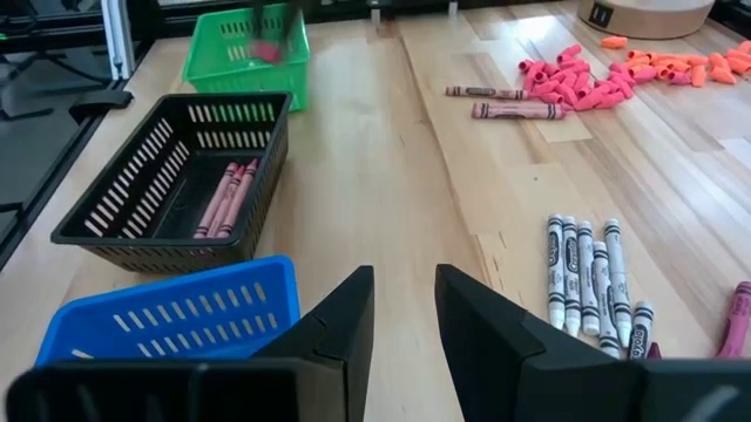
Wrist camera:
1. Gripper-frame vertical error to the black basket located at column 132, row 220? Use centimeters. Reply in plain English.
The TCP, moving up or down in the tool frame to center on the black basket located at column 132, row 220, needs to go 4.3 centimeters down.
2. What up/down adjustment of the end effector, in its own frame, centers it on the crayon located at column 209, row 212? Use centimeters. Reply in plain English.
The up/down move of the end effector in its own frame that lines it up with the crayon located at column 209, row 212 is 4.3 centimeters down.
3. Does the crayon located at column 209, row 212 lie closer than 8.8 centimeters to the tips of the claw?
No.
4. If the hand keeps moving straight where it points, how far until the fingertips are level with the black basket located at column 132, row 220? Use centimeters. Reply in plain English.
In the gripper's forward direction, the gap from the tips to the black basket located at column 132, row 220 measures 15.0 centimeters.
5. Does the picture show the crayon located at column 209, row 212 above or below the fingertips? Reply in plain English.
In the picture, the crayon located at column 209, row 212 is above the fingertips.
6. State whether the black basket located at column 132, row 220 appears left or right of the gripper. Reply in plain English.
To center on the black basket located at column 132, row 220, the arm must translate left.
